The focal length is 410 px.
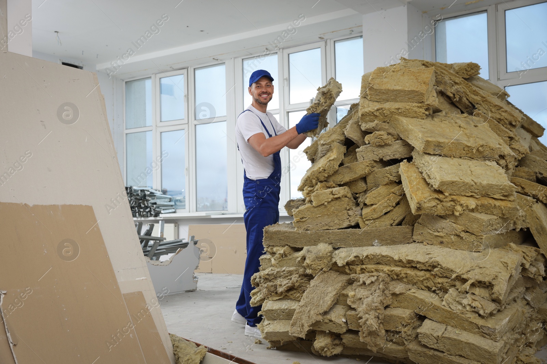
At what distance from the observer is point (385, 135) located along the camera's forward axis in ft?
8.02

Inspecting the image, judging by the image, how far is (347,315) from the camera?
7.16ft

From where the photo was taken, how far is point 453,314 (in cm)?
194

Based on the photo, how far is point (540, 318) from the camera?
244cm

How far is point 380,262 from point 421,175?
0.53 m

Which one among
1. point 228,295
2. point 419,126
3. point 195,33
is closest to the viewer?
point 419,126

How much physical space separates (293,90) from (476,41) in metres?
2.59

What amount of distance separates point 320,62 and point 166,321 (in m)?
4.40

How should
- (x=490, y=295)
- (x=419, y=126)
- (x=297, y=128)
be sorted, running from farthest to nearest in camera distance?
1. (x=297, y=128)
2. (x=419, y=126)
3. (x=490, y=295)

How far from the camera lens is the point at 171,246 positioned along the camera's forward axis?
514 centimetres

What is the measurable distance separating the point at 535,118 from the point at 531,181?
254 cm

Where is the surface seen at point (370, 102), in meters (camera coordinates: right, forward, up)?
(0.61, 2.57, 0.50)

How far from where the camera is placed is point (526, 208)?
2490 mm

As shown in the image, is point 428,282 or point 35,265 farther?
point 428,282

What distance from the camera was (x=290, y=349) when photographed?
2.51 meters

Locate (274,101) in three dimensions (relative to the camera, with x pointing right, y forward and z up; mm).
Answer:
(8, 6551, 1297)

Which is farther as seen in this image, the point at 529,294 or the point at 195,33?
the point at 195,33

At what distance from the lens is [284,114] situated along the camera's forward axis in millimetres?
6355

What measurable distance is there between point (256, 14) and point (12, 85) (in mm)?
4239

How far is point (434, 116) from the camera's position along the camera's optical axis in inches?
102

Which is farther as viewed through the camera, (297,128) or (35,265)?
(297,128)

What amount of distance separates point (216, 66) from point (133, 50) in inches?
54.9

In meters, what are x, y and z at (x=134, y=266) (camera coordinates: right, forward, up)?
(-0.66, 1.96, -0.41)
